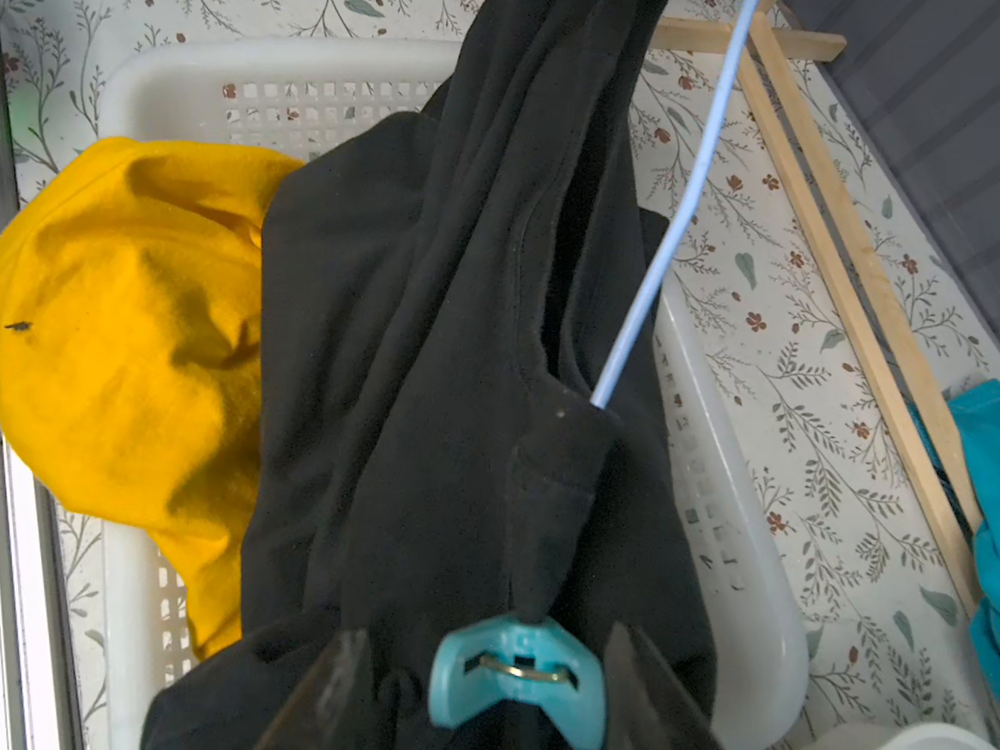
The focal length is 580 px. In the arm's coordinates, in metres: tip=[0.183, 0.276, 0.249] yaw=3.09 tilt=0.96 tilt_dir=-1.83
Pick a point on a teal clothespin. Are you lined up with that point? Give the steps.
Teal clothespin: pixel (513, 670)
Where the gripper would land if lowered straight down: (461, 659)
Gap right in the picture ≈ 0.011 m
Gap up in the picture ≈ -0.001 m
Picture right, in the arm's axes = (cos(yaw), sin(yaw)) = (cos(3.09), sin(3.09)) = (-0.999, 0.052)
Picture up, in the arm's axes = (-sin(yaw), cos(yaw)) = (-0.052, -0.999)
Move = gap right × picture right + gap up × picture up = 0.011 × (-0.999, 0.052) + (-0.001) × (-0.052, -0.999) = (-0.011, 0.002) m
Target = tip + move = (0.183, 0.276) + (-0.011, 0.002) = (0.172, 0.278) m
Distance to move = √((-0.011)² + 0.002²) = 0.011 m
Lined up (within 0.02 m)? 0.011 < 0.02, so yes
